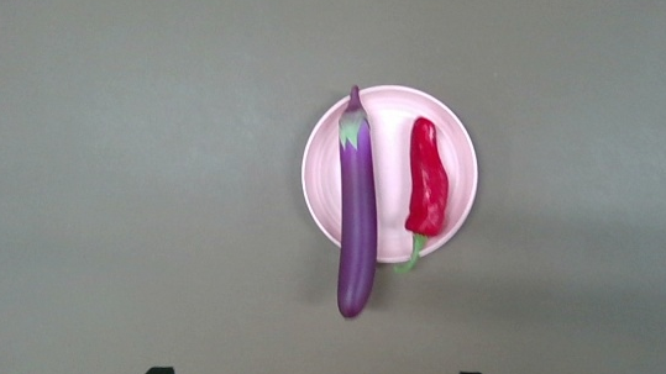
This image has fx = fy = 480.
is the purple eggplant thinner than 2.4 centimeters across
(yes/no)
no
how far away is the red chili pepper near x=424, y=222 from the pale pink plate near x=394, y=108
13.7 centimeters
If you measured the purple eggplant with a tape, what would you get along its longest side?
24.5 centimeters
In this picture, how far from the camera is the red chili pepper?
52.6 centimeters
